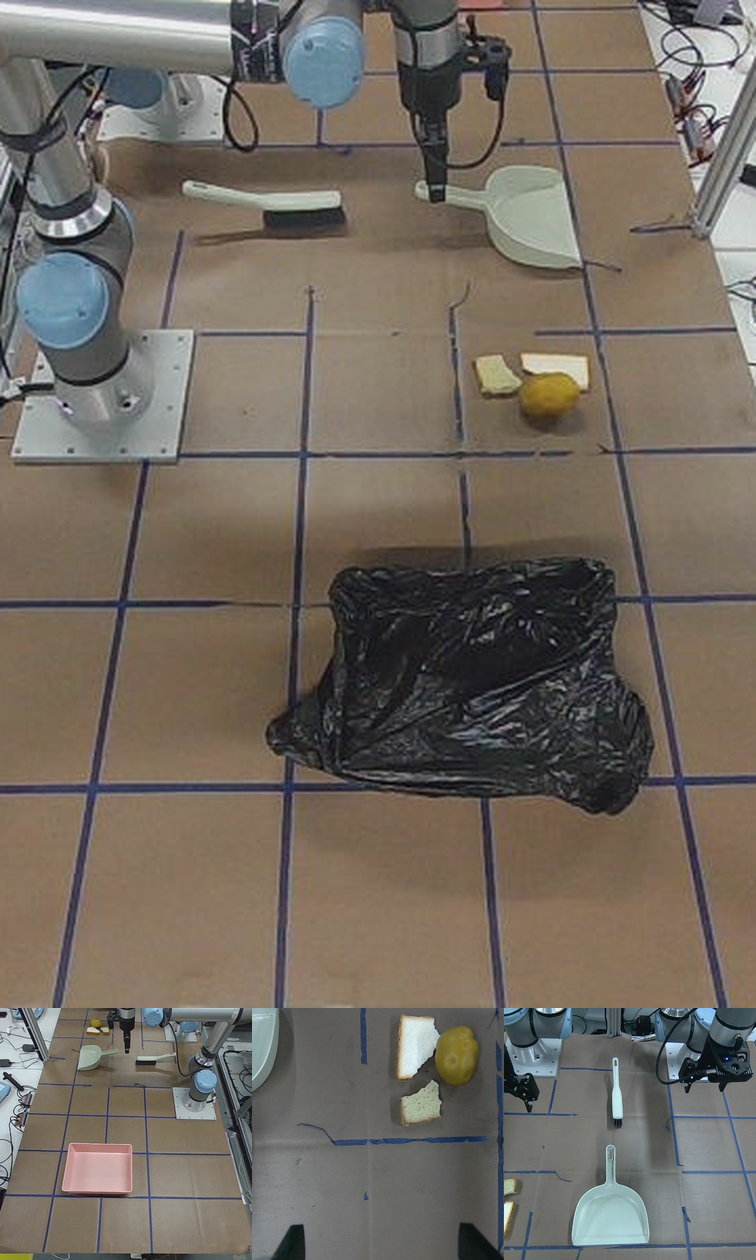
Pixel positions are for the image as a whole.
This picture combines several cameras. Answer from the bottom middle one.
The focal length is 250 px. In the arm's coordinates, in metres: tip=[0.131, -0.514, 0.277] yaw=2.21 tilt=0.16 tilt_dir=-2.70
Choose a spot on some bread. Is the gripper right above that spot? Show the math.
Bread: pixel (416, 1046)
Where the gripper would land: (364, 1178)
Offset right in the picture ~ 0.088 m
Offset up in the picture ~ 0.221 m
Picture right, in the arm's axes = (cos(yaw), sin(yaw)) = (cos(2.21), sin(2.21)) = (-0.597, 0.803)
Picture up, in the arm's axes = (-sin(yaw), cos(yaw)) = (-0.803, -0.597)
Move = offset right * picture right + offset up * picture up = 0.088 * (-0.597, 0.803) + 0.221 * (-0.803, -0.597) = (-0.230, -0.061) m
Target = tip + move = (0.131, -0.514) + (-0.230, -0.061) = (-0.099, -0.575) m
Distance to move = sqrt((-0.230)**2 + (-0.061)**2) = 0.238 m
Lined up (within 0.02 m)? 0.238 >= 0.02, so no
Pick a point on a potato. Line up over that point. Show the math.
Potato: pixel (456, 1056)
Where the gripper would land: (364, 1178)
Offset right in the picture ~ 0.143 m
Offset up in the picture ~ 0.192 m
Picture right, in the arm's axes = (cos(yaw), sin(yaw)) = (cos(2.21), sin(2.21)) = (-0.597, 0.803)
Picture up, in the arm's axes = (-sin(yaw), cos(yaw)) = (-0.803, -0.597)
Move = offset right * picture right + offset up * picture up = 0.143 * (-0.597, 0.803) + 0.192 * (-0.803, -0.597) = (-0.240, 0.000) m
Target = tip + move = (0.131, -0.514) + (-0.240, 0.000) = (-0.109, -0.514) m
Distance to move = sqrt((-0.240)**2 + 0.000**2) = 0.240 m
Lined up before moving (within 0.02 m)? 0.240 >= 0.02, so no
